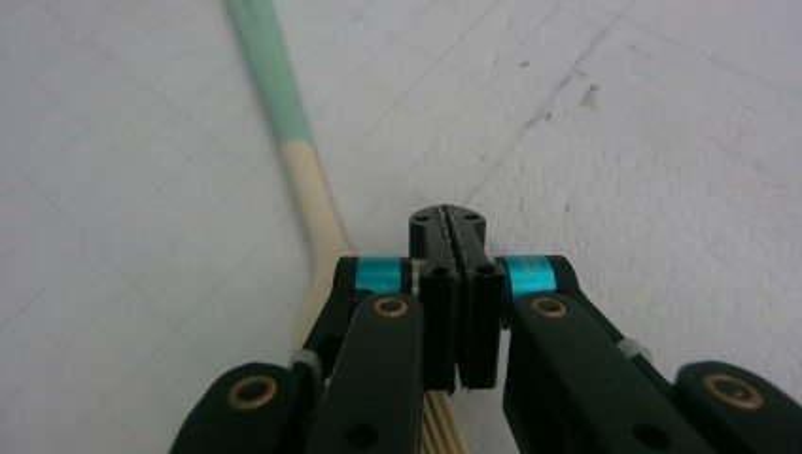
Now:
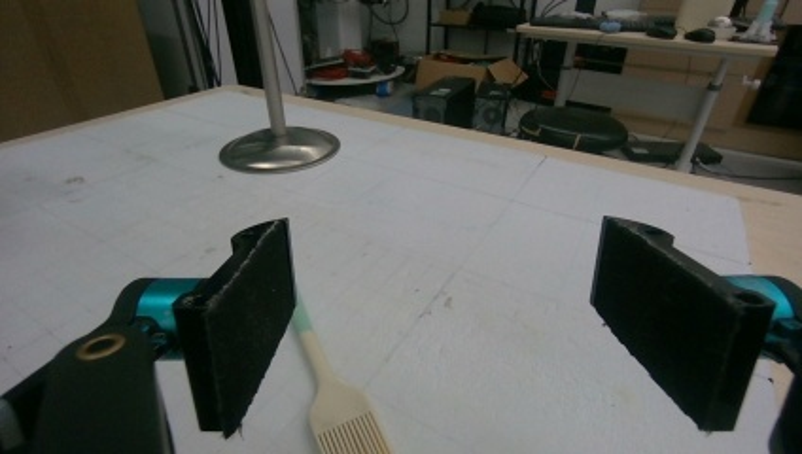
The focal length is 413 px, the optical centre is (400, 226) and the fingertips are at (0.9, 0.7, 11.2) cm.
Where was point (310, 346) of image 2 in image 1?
[301, 173]
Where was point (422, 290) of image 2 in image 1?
[537, 64]
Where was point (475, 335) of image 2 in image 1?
[646, 180]
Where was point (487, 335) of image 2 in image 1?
[670, 181]
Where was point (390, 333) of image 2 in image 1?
[464, 159]
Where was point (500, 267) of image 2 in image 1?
[708, 23]
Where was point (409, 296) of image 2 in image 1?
[508, 75]
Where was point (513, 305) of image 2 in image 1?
[732, 113]
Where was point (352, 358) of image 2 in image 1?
[384, 210]
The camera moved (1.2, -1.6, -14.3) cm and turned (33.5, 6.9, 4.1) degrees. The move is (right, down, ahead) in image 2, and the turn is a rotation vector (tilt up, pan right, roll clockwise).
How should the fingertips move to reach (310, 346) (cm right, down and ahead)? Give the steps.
Match in image 1: (301, 173)
Lens distortion: small
Corrected for the turn = (301, 173) rotated by (-33.5, -6.9, -4.1) degrees = (236, 443)
Shift in y = 443 - 346 = 97 px
Pixels from centre = 443 - 226 = 217 px
Depth = (focal length * move down - pixels from centre * move ahead) / shift = (413 * (-1.6) - 217 * (-14.3)) / 97 = (-660.8 - (-3103.1)) / 97 = 2442.3 / 97 = 25.2 cm
Right of the camera = (x - centre x) * depth / focal length = (310 - 400) * 25.2 / 413 = -5.5 cm
Down from the camera = (y - centre y) * depth / focal length = (346 - 226) * 25.2 / 413 = 7.3 cm
Offset = (right, down, depth) - fingertips = (-5.5, 7.3, 25.2) - (0.9, 0.7, 11.2) = (-6.4, 6.6, 14.0) cm
Between the fingers? no
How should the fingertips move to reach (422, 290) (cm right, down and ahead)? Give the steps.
Match in image 1: (537, 64)
Lens distortion: small
Corrected for the turn = (537, 64) rotated by (-33.5, -6.9, -4.1) degrees = (474, 309)
Shift in x = 474 - 422 = 52 px
Pixels from centre = 474 - 400 = 74 px
Depth = (focal length * move right - pixels from centre * move ahead) / shift = (413 * 1.2 - 74 * (-14.3)) / 52 = (495.6 - (-1058.2)) / 52 = 1553.8 / 52 = 29.9 cm
Right of the camera = (x - centre x) * depth / focal length = (422 - 400) * 29.9 / 413 = 1.6 cm
Down from the camera = (y - centre y) * depth / focal length = (290 - 226) * 29.9 / 413 = 4.6 cm
Offset = (right, down, depth) - fingertips = (1.6, 4.6, 29.9) - (0.9, 0.7, 11.2) = (0.7, 3.9, 18.7) cm
Between the fingers? no
